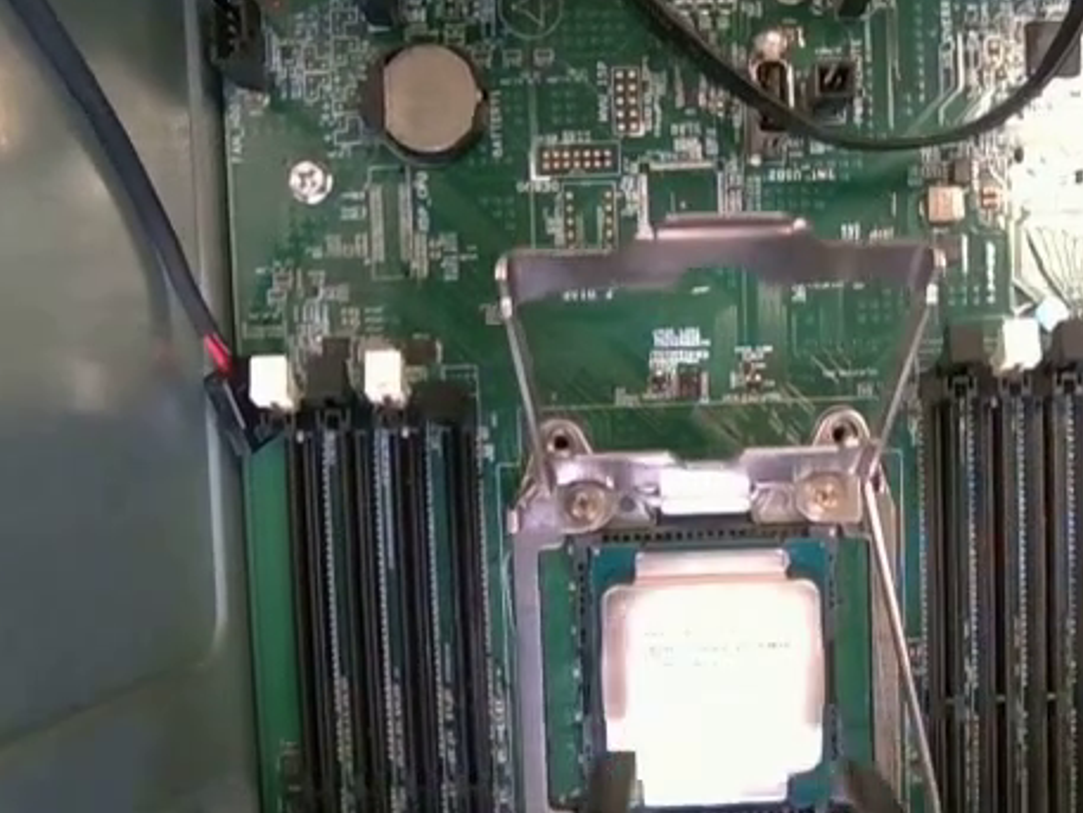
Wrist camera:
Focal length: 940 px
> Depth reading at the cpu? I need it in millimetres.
181 mm.
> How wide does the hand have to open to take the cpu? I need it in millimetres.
44 mm.
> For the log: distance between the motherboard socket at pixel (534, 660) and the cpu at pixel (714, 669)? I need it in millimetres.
36 mm.
